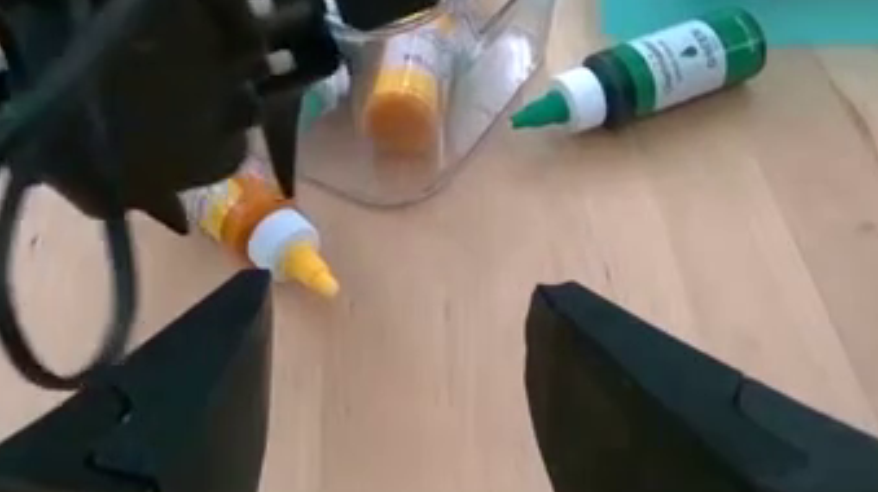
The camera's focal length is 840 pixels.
**Question:** Scanning sideways across the image, starting from which edge, left or right, would the green-capped bottle located at (690, 60) turn up later? Answer in JSON.
**Answer:** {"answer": "left"}

**Question:** Does the green-capped bottle located at (690, 60) fall inside the left half of the frame? Answer in JSON.
**Answer:** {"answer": "no"}

